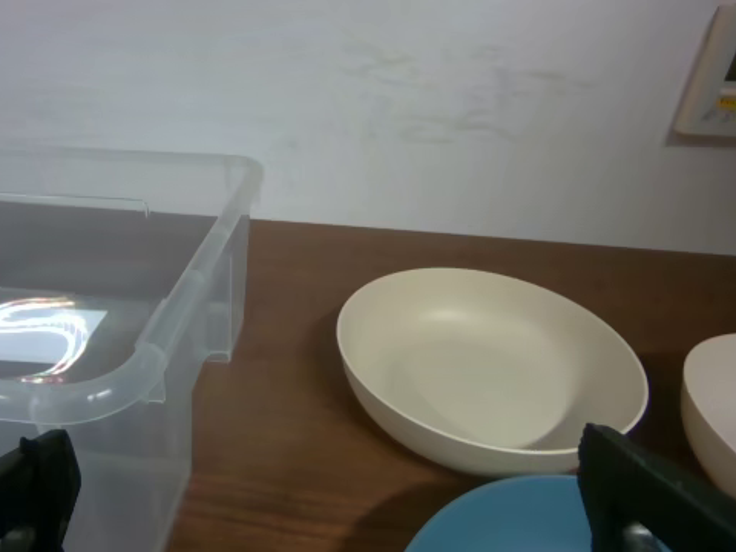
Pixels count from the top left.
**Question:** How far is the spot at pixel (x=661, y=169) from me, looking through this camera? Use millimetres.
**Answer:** 599 mm

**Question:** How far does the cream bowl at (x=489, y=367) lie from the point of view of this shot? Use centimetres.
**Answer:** 40.1 cm

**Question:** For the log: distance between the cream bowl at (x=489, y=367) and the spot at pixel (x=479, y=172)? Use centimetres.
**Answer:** 27.7 cm

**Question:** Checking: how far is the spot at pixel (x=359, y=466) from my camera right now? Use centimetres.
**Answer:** 30.4 cm

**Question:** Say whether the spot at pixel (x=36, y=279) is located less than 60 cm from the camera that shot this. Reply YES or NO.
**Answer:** YES

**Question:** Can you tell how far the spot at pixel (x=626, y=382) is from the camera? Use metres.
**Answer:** 0.335 m

